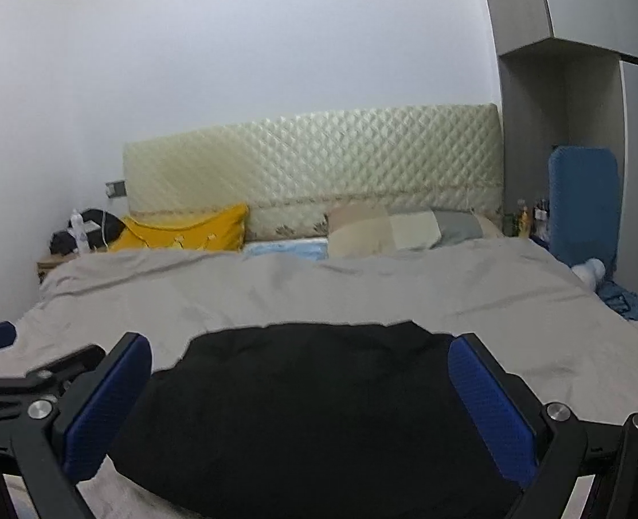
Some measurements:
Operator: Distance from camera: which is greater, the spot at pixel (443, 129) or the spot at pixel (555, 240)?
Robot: The spot at pixel (443, 129) is deeper.
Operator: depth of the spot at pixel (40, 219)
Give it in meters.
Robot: Maybe 1.34 metres.
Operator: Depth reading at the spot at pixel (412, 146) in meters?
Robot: The spot at pixel (412, 146) sits about 1.32 metres away.
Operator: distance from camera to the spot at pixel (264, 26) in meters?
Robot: The spot at pixel (264, 26) sits about 1.25 metres away.
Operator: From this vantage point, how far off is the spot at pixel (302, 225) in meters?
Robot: About 1.46 metres from the camera.
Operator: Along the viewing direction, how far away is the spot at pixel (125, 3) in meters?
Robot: 1.21 metres, roughly.
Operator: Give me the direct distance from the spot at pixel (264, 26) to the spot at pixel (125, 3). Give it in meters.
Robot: Close to 0.80 metres.
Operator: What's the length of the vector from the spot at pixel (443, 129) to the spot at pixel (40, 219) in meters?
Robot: Approximately 1.93 metres.
